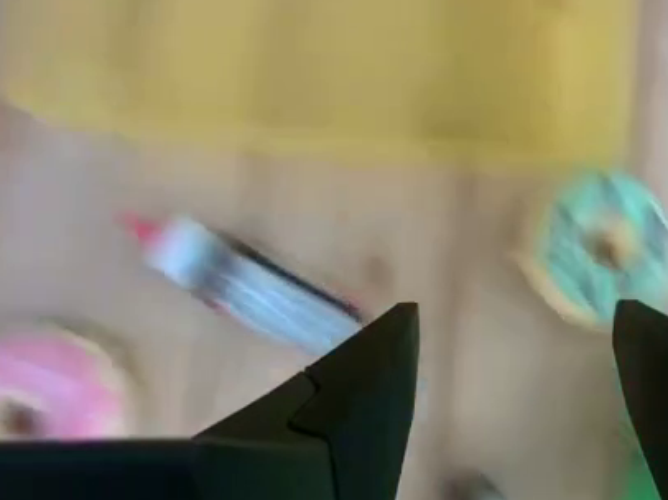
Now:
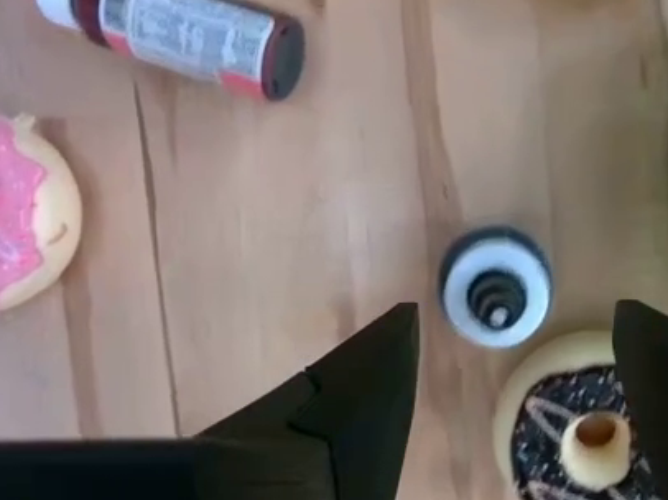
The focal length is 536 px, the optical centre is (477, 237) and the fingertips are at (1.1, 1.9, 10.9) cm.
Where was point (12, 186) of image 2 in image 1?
[88, 416]
